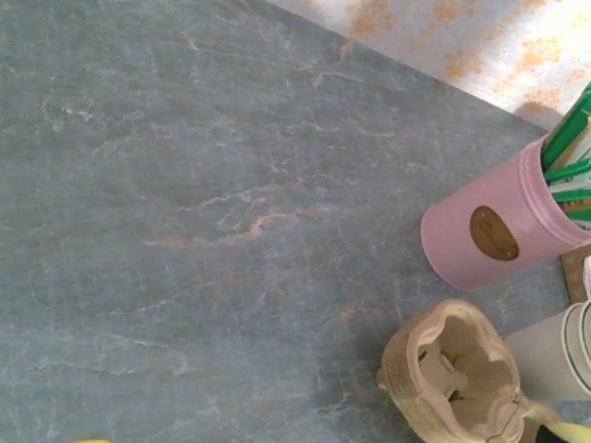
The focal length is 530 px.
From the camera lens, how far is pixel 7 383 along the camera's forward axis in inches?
13.06

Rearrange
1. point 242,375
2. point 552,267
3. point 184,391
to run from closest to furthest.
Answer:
1. point 184,391
2. point 242,375
3. point 552,267

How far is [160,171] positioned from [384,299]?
23.6 cm

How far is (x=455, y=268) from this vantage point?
1.729ft

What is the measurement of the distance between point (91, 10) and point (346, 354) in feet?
1.24

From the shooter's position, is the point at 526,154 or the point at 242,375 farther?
the point at 526,154

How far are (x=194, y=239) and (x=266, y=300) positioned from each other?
7.8cm

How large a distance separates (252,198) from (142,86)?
0.448 feet

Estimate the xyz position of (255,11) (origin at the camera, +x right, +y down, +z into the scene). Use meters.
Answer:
(-0.042, -0.224, 0.578)

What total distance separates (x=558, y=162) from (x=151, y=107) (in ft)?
1.13

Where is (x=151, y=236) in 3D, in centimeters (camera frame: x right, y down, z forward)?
(-11.3, 1.3, 41.8)

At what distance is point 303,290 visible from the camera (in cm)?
46.2

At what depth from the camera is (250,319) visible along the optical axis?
0.43 meters

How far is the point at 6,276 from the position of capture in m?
0.36

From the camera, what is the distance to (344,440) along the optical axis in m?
0.42

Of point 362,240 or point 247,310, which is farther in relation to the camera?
point 362,240

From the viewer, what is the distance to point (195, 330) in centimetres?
40.2

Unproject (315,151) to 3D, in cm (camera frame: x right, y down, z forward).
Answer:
(2.1, -7.0, 53.6)

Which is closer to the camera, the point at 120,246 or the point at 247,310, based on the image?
the point at 120,246

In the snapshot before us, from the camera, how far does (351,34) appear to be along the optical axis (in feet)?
2.08

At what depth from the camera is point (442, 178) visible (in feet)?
2.01

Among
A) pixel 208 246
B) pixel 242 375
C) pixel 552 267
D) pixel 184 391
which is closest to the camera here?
pixel 184 391

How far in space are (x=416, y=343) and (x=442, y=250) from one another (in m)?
0.16
